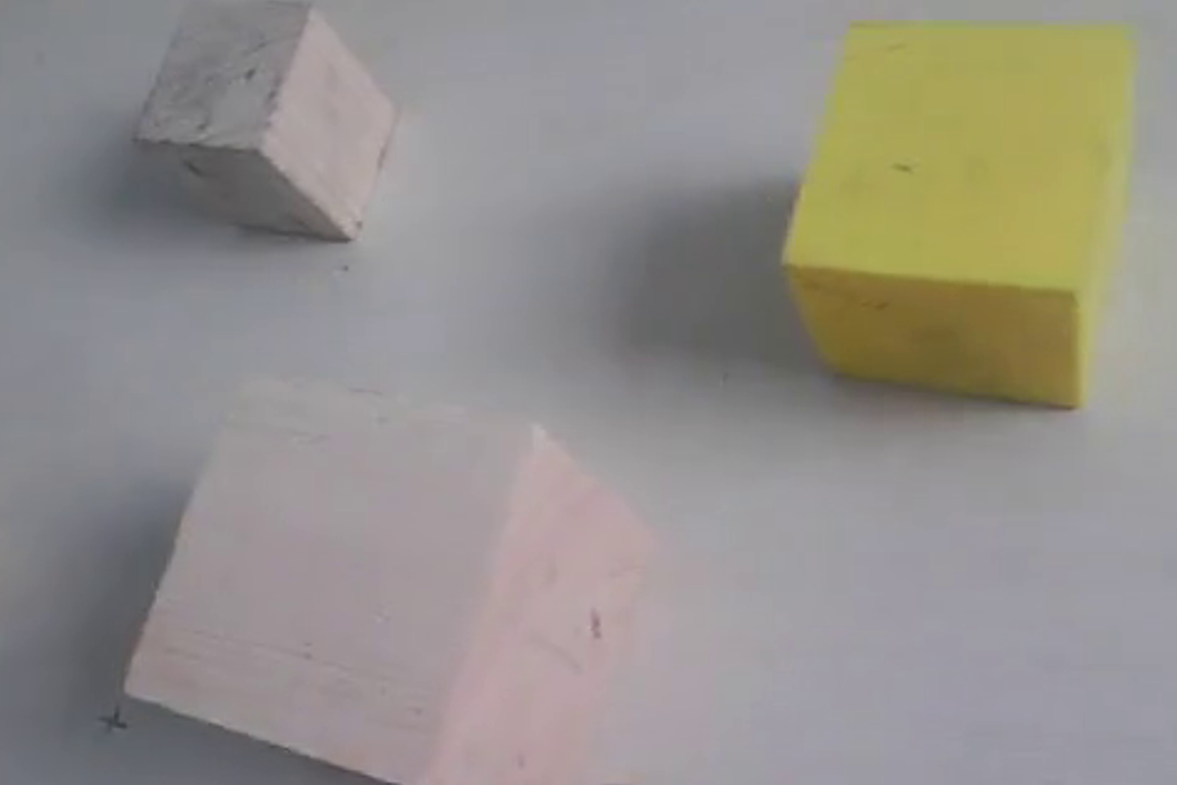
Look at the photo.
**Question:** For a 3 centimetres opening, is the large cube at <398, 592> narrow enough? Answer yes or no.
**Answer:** No.

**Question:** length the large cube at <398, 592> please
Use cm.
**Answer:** 10.9

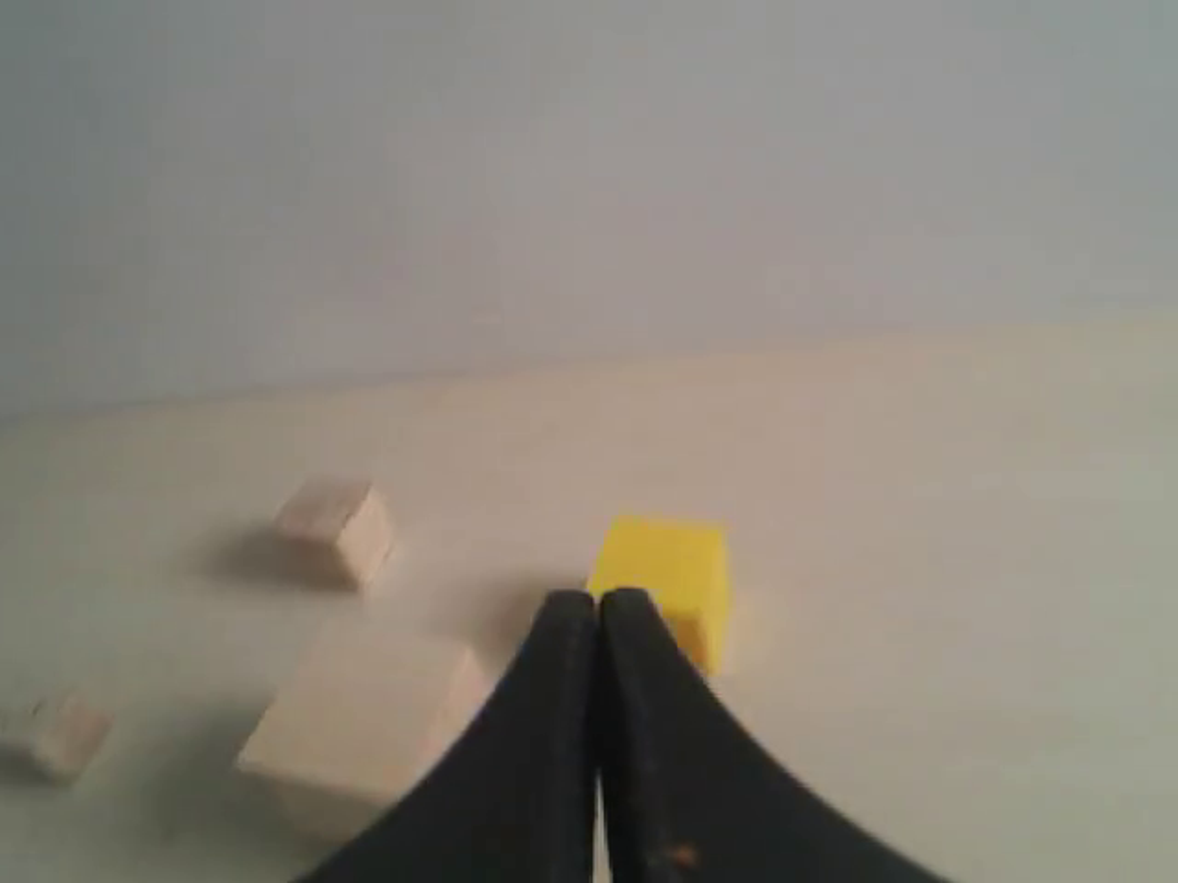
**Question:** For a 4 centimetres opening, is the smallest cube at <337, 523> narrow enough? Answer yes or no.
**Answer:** No.

